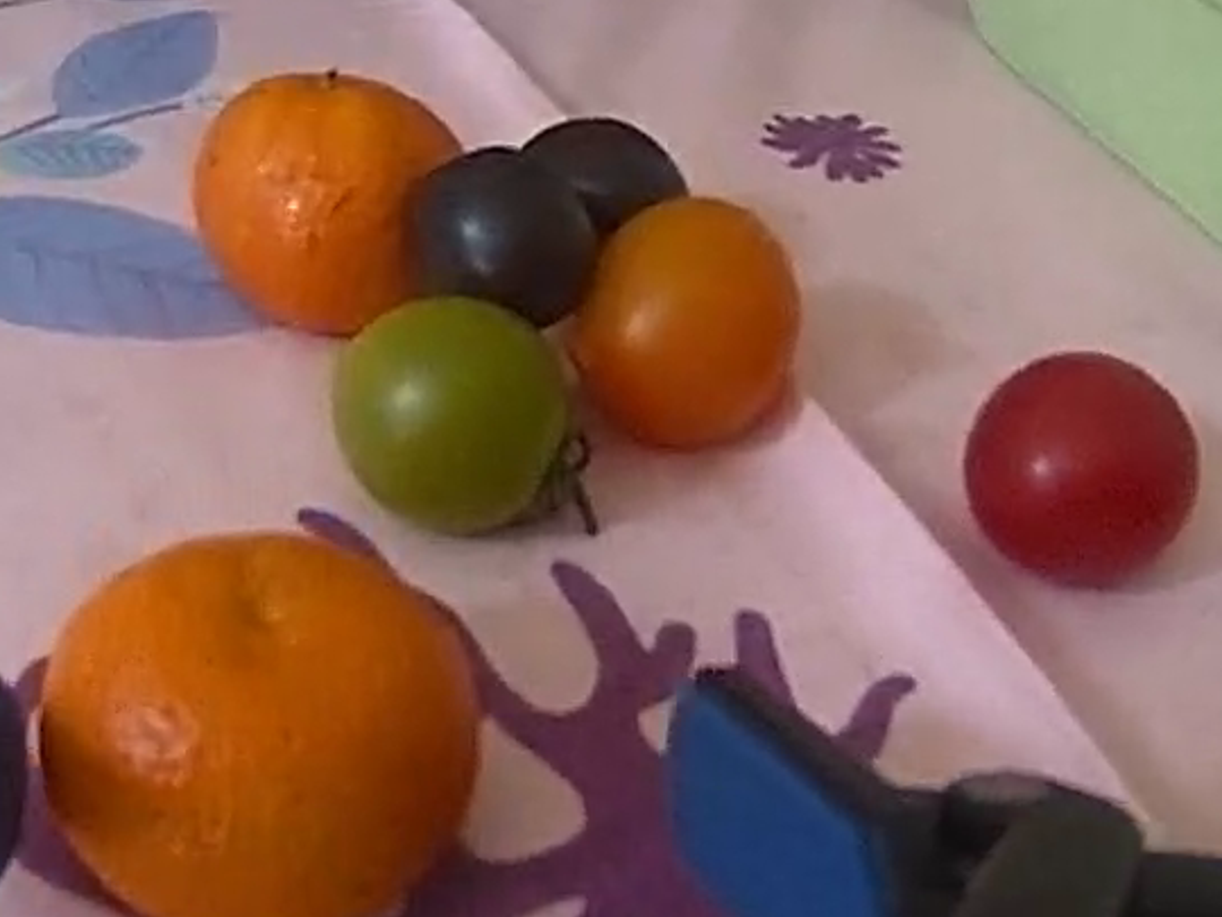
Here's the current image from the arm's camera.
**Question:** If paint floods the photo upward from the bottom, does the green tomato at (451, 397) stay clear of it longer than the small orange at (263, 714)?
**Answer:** Yes

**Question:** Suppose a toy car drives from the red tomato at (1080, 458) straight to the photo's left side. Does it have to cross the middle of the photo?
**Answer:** Yes

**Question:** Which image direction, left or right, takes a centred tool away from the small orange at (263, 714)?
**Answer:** Right

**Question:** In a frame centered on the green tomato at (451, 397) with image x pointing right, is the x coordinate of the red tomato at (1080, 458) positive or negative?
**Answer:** Positive

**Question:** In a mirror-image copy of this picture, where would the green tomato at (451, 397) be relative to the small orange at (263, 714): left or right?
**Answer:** Left

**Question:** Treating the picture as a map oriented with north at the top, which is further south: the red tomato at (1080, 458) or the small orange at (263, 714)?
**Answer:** The small orange

